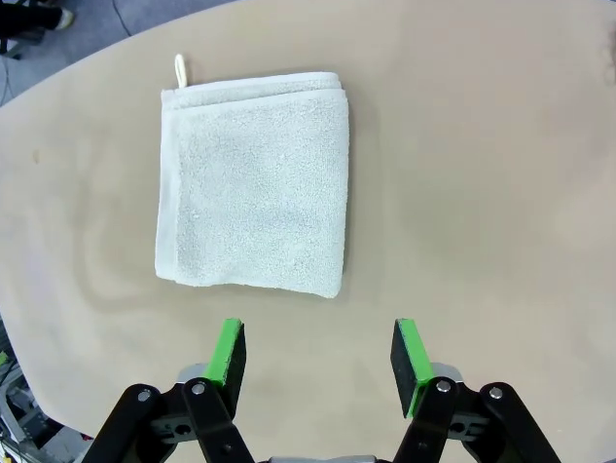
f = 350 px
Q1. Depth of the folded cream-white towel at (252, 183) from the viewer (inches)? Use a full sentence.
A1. The folded cream-white towel at (252, 183) has a depth from the camera of 12.6 inches.

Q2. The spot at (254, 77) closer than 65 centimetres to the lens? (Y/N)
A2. Y

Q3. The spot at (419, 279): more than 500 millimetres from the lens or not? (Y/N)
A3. N

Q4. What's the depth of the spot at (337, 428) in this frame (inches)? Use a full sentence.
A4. The spot at (337, 428) appears at a camera distance of 14.4 inches.

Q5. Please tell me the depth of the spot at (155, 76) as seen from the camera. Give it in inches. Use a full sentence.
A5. The distance from the camera to the spot at (155, 76) is 12.5 inches.

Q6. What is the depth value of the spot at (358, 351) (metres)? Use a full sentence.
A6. The camera sees the spot at (358, 351) at a depth of 0.337 metres.

